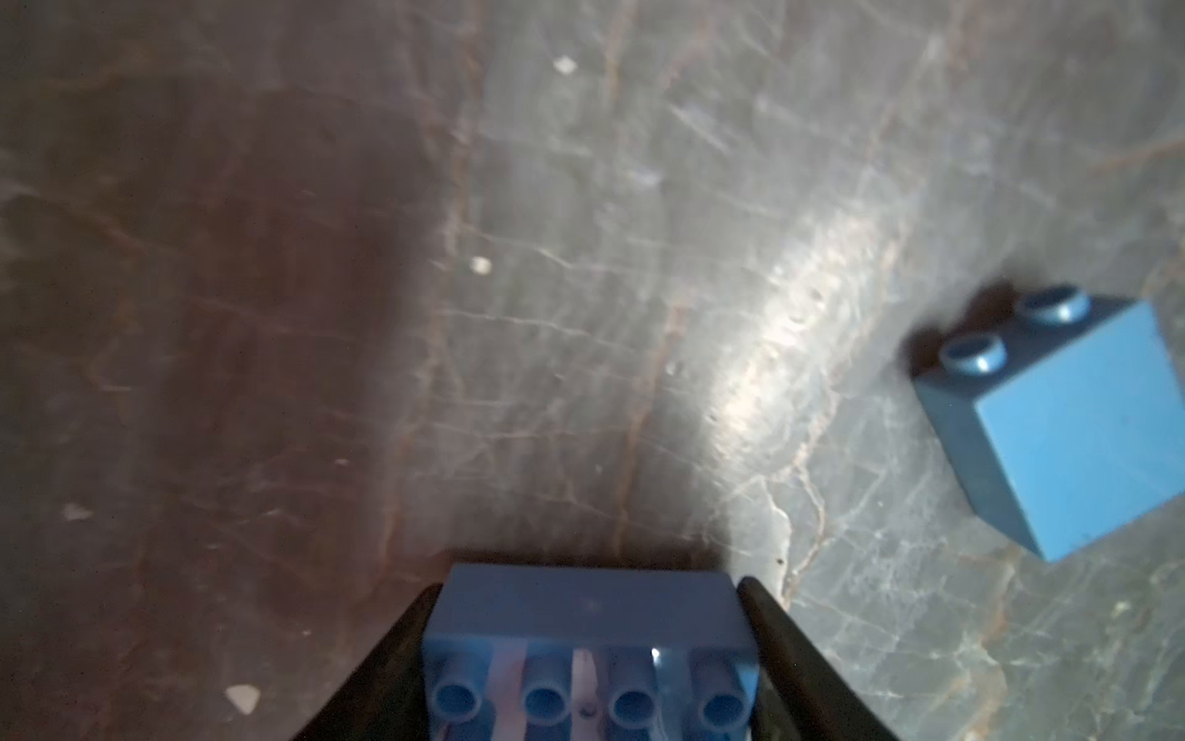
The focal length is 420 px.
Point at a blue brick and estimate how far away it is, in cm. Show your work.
Pixel: (561, 654)
Opposite edges: (423, 652), (756, 652)
Apparent size = 756 - 423 = 333 px
True size ≈ 6.2 cm
Depth = focal length * true size / apparent size = 420 * 6.2 / 333 = 7.8 cm
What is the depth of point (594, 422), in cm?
9.4
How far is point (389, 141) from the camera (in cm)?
8.1
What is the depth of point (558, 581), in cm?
9.1
